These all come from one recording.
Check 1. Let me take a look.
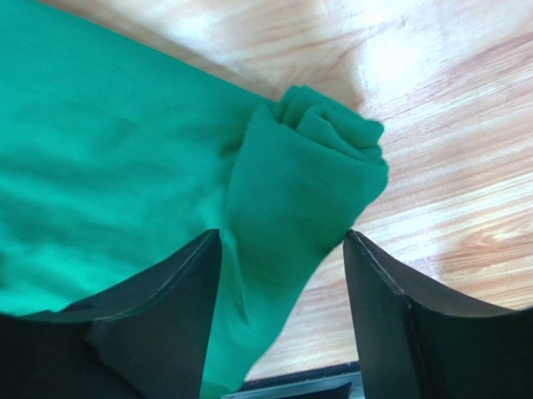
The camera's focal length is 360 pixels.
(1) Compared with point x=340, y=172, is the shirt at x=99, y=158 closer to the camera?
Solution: Nope.
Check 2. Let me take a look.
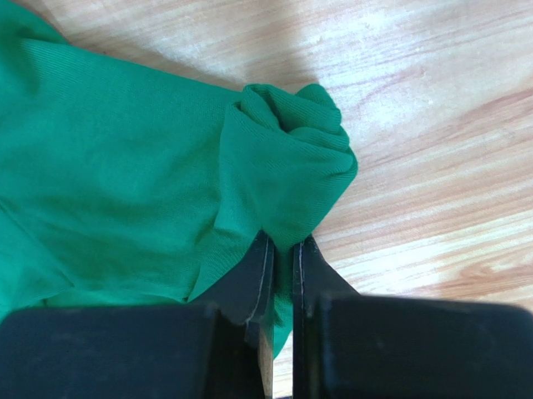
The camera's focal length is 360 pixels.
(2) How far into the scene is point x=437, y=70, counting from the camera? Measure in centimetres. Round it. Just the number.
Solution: 14
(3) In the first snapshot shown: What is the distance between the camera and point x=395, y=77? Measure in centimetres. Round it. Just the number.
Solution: 14
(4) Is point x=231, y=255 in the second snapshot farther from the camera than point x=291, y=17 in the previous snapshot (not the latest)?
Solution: Yep.
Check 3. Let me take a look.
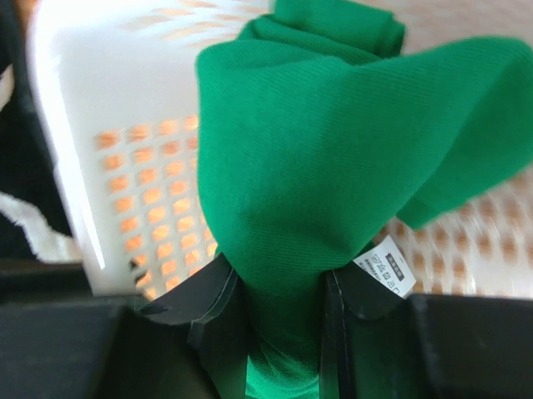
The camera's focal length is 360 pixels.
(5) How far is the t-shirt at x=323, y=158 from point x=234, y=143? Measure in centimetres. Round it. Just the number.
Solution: 3
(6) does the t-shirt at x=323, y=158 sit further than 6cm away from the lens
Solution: Yep.
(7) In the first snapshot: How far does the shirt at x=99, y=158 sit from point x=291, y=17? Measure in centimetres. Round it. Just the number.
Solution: 10
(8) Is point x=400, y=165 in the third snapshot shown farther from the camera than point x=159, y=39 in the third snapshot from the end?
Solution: Nope.
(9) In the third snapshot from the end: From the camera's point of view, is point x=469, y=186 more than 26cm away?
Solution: Nope.
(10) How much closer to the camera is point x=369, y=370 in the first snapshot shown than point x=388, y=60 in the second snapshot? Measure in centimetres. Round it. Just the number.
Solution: 4
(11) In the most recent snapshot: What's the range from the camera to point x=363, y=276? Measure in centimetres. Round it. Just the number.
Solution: 9
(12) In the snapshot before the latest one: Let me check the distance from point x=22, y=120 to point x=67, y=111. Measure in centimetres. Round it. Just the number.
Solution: 2
